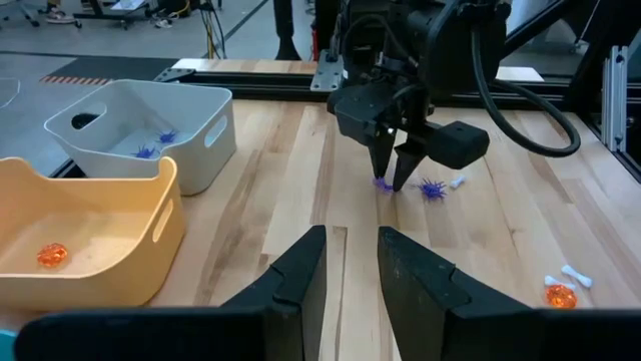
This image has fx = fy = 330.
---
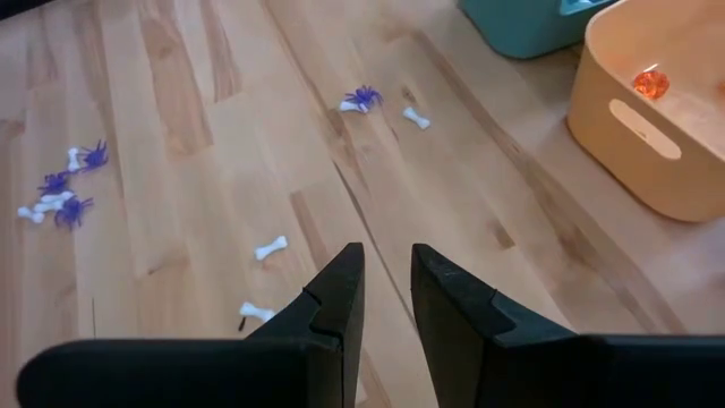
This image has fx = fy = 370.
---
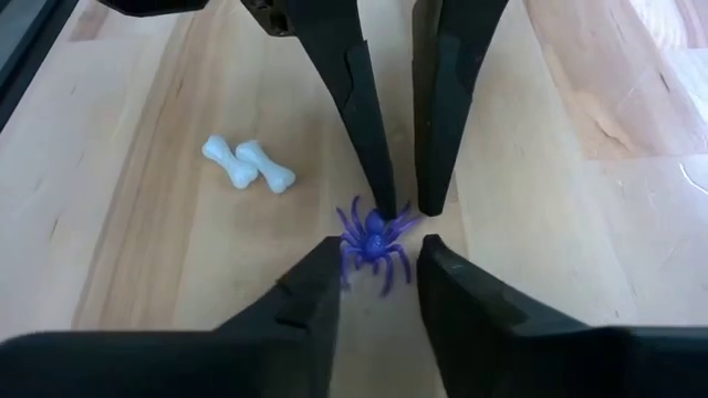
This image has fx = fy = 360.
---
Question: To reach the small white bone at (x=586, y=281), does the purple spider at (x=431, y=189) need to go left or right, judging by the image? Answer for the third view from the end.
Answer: right

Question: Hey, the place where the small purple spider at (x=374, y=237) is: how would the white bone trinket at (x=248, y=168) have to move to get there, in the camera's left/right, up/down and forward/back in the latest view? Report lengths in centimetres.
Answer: 4.1 to the right, 2.1 down and 1.2 back

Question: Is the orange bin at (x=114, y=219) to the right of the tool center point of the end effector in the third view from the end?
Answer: no

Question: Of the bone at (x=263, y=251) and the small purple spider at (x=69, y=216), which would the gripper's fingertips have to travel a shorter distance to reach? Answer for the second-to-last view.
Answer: bone

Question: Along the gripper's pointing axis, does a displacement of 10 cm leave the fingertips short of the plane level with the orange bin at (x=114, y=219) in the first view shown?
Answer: yes

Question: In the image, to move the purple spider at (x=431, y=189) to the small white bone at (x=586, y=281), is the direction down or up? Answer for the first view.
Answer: down

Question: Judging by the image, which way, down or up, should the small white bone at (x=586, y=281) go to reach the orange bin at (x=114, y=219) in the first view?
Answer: up

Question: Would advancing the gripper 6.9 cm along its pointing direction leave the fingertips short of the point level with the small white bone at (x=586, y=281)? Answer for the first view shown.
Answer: yes

